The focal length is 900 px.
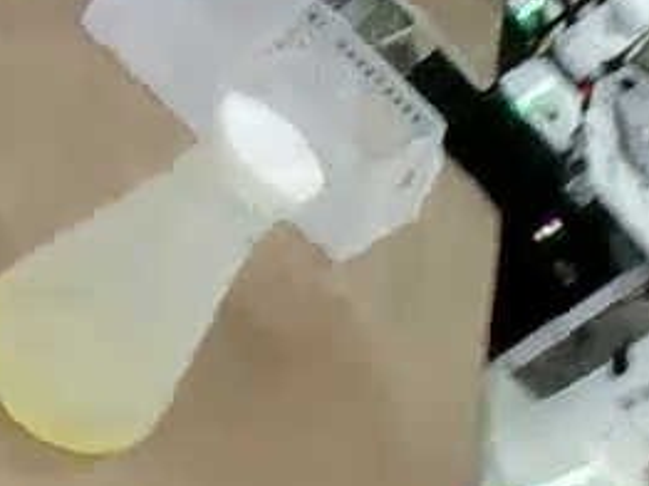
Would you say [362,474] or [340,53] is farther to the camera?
[340,53]

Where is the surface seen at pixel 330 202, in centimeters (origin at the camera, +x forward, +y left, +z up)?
(64.5, -0.4, 2.9)

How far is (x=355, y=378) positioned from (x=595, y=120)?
169.6cm

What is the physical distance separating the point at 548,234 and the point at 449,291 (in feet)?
6.579

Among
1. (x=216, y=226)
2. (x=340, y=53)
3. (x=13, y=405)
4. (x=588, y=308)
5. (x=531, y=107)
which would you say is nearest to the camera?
(x=216, y=226)

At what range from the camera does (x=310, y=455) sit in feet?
1.688

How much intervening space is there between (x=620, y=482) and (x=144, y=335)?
64.8 cm

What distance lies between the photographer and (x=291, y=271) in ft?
2.048

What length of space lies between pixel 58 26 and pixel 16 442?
1.088 ft

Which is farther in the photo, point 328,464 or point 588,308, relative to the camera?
point 588,308

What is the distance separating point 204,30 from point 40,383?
0.995 feet

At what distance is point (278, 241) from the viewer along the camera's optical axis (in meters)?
0.639

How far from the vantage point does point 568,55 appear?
1.869m

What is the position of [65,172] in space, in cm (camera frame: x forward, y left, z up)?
(51.8, 15.4, 4.2)

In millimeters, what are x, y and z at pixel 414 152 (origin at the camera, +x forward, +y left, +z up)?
(741, -74, 75)

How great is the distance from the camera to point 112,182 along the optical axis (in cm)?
54.5

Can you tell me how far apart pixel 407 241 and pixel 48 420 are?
0.446 meters

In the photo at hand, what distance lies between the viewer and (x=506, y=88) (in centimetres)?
185.3

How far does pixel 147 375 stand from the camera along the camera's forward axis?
381 millimetres

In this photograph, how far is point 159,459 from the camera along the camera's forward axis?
43.3 cm

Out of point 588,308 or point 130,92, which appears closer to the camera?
point 130,92

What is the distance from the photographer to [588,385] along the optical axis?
34.41 inches

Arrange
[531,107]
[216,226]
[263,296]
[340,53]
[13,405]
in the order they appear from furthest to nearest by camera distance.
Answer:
[531,107] > [340,53] > [263,296] > [13,405] > [216,226]
